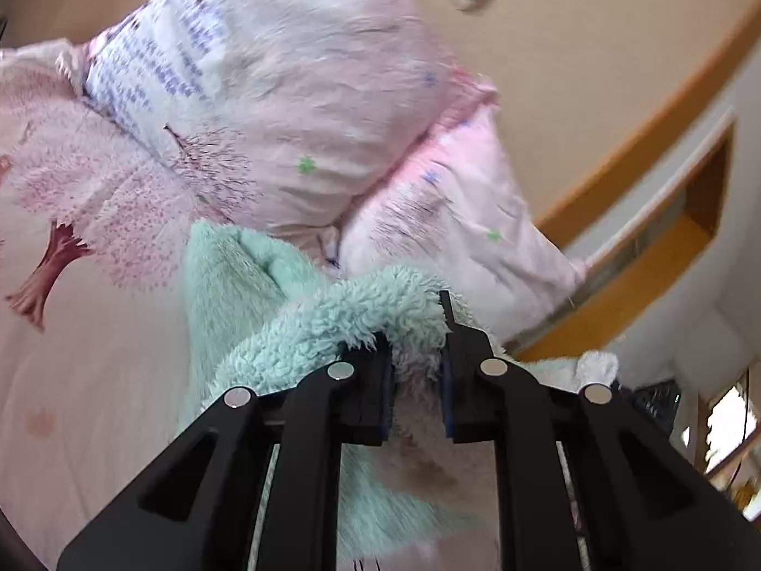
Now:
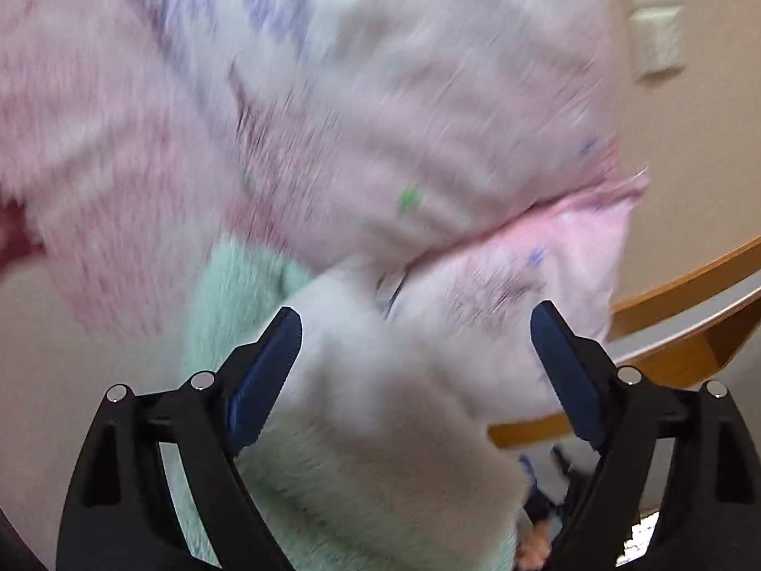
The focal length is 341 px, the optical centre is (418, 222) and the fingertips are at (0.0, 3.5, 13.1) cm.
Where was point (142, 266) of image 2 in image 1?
[147, 250]
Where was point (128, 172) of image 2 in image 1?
[125, 201]
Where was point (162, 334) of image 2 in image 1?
[168, 285]
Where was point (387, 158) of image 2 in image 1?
[280, 143]
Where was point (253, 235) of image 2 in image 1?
[213, 220]
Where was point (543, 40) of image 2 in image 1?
[354, 23]
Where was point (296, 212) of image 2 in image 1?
[235, 198]
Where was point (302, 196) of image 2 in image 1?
[235, 188]
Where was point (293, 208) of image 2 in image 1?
[232, 196]
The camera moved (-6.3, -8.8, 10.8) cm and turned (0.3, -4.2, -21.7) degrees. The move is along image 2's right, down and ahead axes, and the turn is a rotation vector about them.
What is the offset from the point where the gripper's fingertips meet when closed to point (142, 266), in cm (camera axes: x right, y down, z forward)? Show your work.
Match in image 1: (147, 250)
Lens distortion: too large to triangulate
Depth ≈ 14.4 cm
Right of the camera ≈ -15.5 cm
Down from the camera ≈ 2.5 cm
Offset = (right, down, depth) - fingertips = (-15.5, 2.5, 14.4) - (0.0, 3.5, 13.1) = (-15.5, -1.0, 1.3) cm
Between the fingers? no
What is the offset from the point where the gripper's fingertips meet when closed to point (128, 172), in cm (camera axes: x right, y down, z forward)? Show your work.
Match in image 1: (125, 201)
Lens distortion: too large to triangulate
Depth ≈ 14.6 cm
Right of the camera ≈ -17.2 cm
Down from the camera ≈ -3.0 cm
Offset = (right, down, depth) - fingertips = (-17.2, -3.0, 14.6) - (0.0, 3.5, 13.1) = (-17.2, -6.5, 1.5) cm
Between the fingers? no
